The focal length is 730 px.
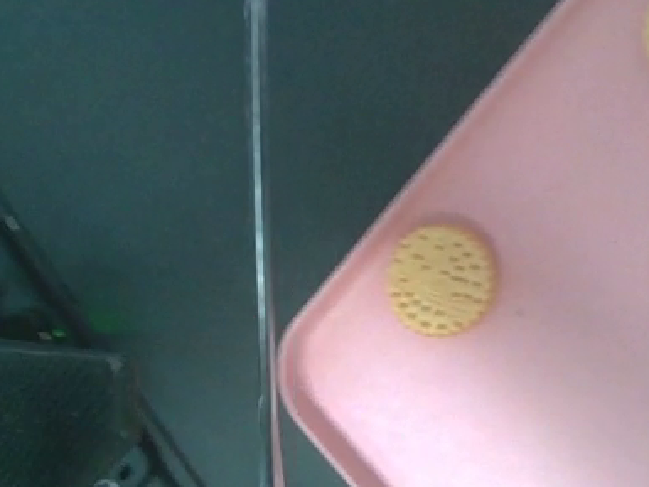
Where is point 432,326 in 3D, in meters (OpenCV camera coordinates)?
(0.045, 0.035, 0.315)

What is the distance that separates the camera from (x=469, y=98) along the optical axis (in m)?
0.324

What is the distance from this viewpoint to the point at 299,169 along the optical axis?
1.181ft

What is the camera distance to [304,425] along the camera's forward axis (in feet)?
1.114

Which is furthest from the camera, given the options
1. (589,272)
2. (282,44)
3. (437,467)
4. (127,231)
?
(127,231)

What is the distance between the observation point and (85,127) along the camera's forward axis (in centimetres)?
42.5

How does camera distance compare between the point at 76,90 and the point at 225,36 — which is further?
the point at 76,90

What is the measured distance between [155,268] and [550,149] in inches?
8.42

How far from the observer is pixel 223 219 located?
0.379m

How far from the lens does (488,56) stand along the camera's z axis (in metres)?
0.321

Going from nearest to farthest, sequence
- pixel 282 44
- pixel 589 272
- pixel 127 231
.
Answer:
pixel 589 272
pixel 282 44
pixel 127 231

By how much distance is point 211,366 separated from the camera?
0.379m

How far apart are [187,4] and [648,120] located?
0.791ft

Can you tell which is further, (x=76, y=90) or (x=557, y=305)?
(x=76, y=90)

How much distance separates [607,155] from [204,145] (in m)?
0.198

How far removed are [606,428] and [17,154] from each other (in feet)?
1.202

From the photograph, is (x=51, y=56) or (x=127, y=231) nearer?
(x=127, y=231)

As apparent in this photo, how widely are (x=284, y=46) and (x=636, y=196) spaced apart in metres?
0.179

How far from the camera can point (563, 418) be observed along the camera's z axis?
30.1 cm

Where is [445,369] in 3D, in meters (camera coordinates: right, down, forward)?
(0.052, 0.055, 0.323)

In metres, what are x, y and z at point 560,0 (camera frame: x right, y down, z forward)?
(0.098, -0.101, 0.308)

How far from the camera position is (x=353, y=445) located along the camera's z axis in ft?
1.116

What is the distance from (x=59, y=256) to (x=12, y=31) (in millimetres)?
155
